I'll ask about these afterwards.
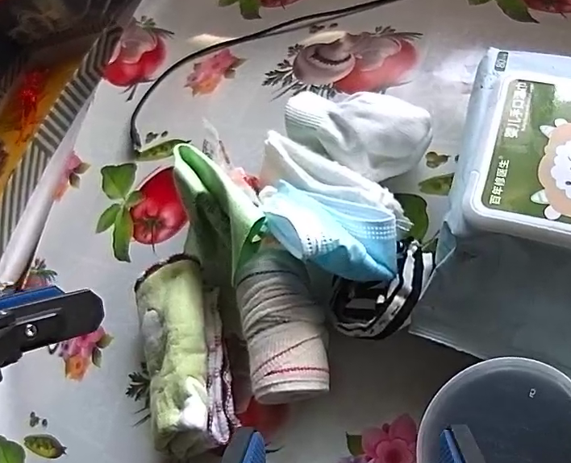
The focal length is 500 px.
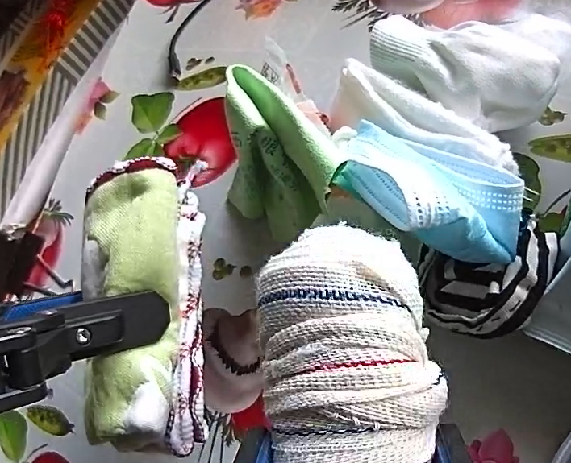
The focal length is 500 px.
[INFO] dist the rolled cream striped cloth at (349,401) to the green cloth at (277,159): 14 centimeters
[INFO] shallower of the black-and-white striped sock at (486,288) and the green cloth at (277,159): the black-and-white striped sock
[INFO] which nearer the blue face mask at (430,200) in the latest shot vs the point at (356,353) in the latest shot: the point at (356,353) in the latest shot
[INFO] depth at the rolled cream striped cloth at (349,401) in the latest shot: 10 centimeters
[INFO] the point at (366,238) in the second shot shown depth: 12 centimeters
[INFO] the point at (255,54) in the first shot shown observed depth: 42 centimeters
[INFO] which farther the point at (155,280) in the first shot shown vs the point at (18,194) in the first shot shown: the point at (18,194) in the first shot shown
